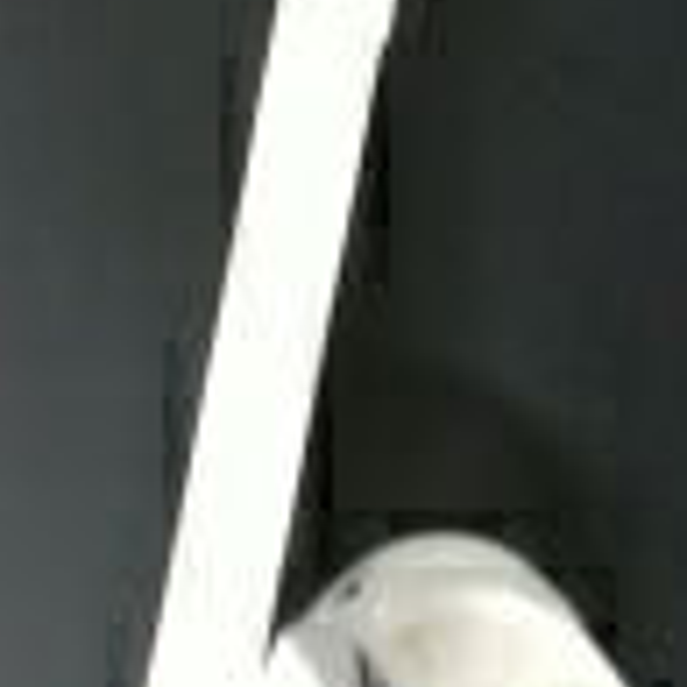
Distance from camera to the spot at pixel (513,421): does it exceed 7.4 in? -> Yes
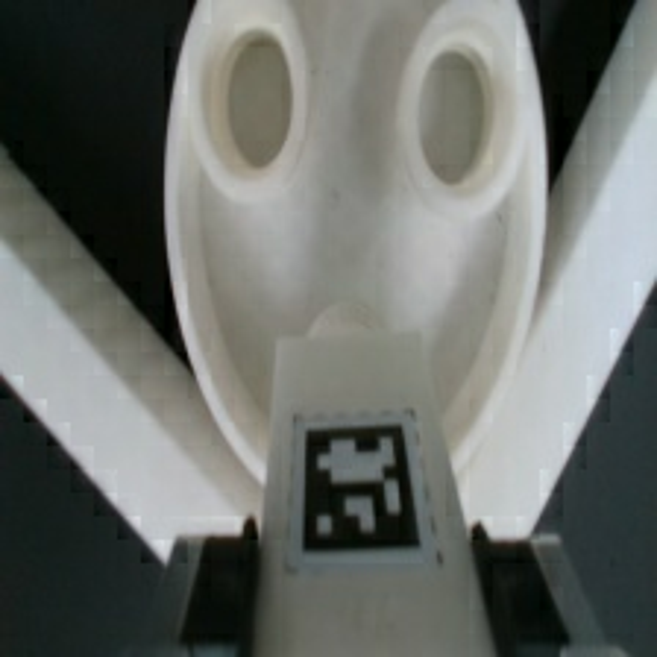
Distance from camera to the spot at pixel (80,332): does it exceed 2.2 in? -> Yes
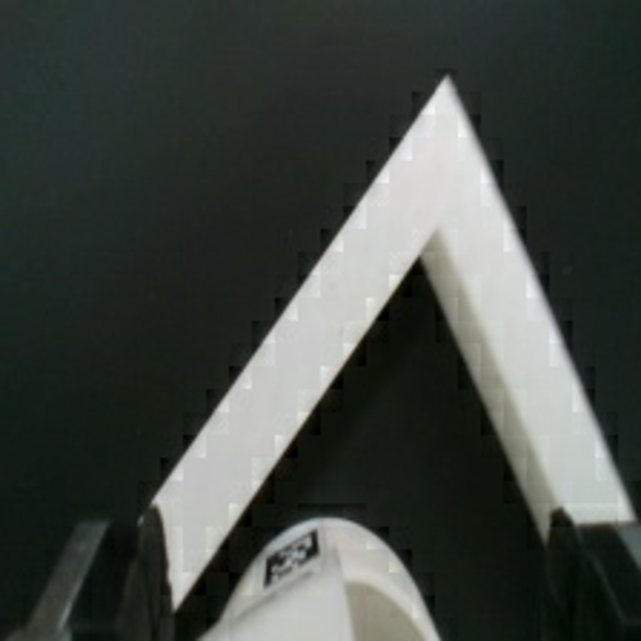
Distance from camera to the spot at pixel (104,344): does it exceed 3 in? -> Yes
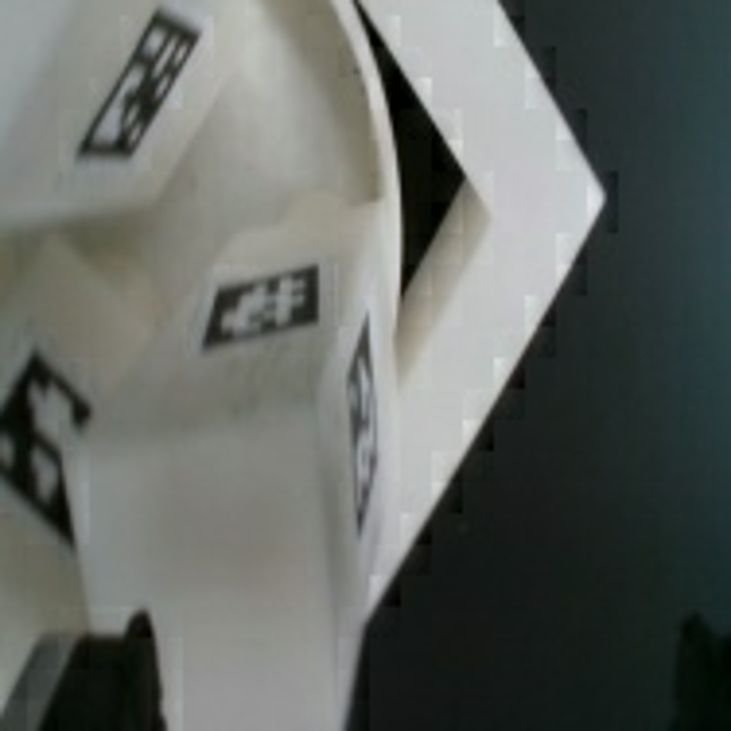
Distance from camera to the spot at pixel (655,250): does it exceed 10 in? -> No
